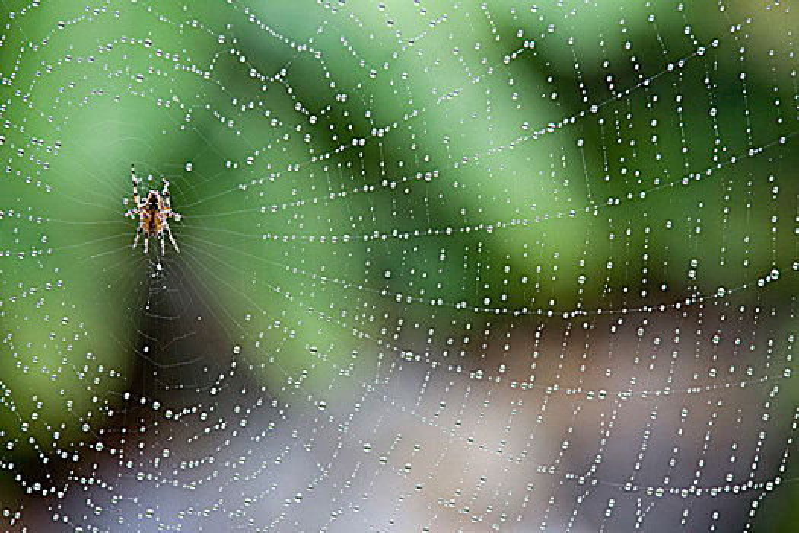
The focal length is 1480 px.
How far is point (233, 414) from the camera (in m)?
0.37
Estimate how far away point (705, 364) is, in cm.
38.7
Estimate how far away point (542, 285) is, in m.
0.36
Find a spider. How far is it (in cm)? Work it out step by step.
Pixel: (152, 213)
Endpoints: (133, 165), (162, 255)
Size in the image = √((162 - 133)² + (255 - 165)²) = 95 px
True size ≈ 2.1 cm
Distance from the camera = focal length · true size / size in the image = 1480 · 2.1 / 95 = 32.7 cm
